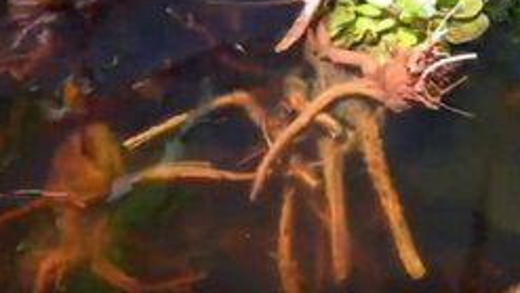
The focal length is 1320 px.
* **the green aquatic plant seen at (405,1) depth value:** 6 ft
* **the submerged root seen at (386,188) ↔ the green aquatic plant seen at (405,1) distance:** 1 ft
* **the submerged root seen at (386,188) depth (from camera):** 5 ft
